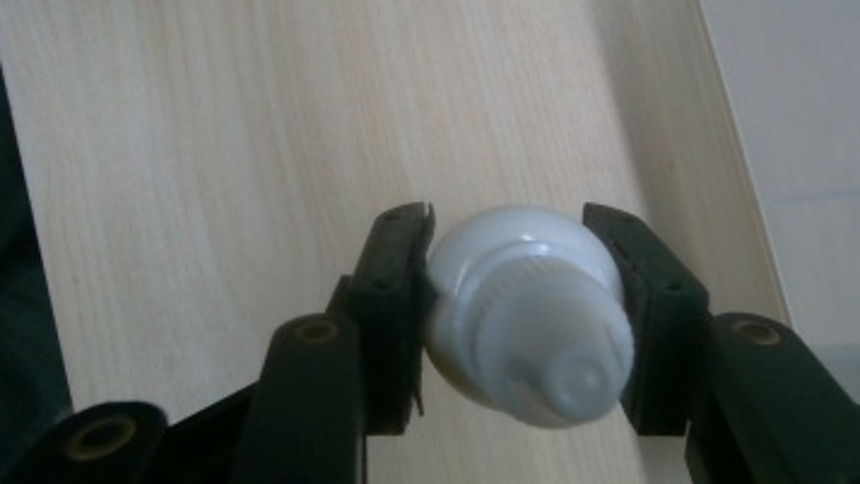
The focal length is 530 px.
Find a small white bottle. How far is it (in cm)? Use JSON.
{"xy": [528, 321], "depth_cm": 6.9}
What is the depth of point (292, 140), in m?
0.157
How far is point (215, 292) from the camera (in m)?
0.156
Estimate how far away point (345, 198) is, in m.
0.158
